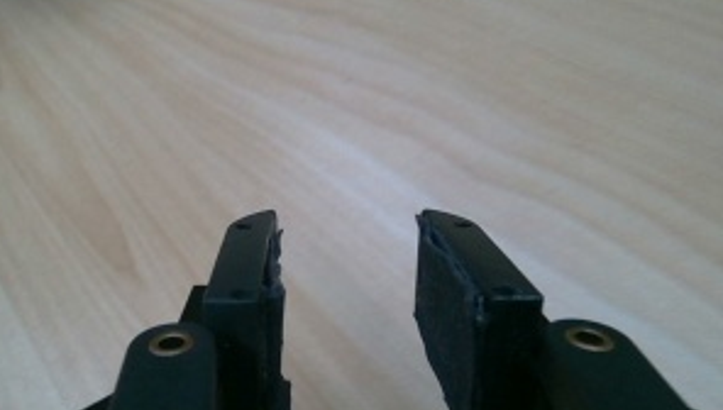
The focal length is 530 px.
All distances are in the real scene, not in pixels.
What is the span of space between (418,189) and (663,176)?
0.250 ft

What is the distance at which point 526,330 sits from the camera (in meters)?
0.071

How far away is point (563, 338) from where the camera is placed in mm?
70

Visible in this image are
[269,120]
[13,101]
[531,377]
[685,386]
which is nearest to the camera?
[531,377]

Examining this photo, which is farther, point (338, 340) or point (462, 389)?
point (338, 340)

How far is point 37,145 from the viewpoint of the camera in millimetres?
214

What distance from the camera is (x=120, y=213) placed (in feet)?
0.620

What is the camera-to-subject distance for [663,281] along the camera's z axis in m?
0.158

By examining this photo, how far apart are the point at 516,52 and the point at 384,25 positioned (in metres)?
0.057

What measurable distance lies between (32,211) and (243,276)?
16.2 cm

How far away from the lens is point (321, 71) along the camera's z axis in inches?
8.80

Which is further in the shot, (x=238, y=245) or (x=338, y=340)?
(x=338, y=340)

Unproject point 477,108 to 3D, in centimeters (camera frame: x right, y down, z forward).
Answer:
(4.2, -3.6, 20.3)

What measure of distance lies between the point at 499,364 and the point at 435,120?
0.459ft

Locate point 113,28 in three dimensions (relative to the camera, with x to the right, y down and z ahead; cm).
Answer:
(-12.6, -9.1, 26.0)

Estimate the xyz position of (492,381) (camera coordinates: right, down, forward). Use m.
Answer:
(0.017, 0.024, 0.073)

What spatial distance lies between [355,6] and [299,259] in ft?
0.441

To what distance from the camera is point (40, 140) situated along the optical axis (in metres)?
0.216

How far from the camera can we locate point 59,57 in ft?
0.821

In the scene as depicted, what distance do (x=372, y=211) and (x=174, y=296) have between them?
0.234 ft

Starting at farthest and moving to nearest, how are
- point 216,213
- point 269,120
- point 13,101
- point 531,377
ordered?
1. point 13,101
2. point 269,120
3. point 216,213
4. point 531,377

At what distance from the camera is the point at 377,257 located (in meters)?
0.170

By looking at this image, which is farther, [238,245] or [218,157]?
[218,157]
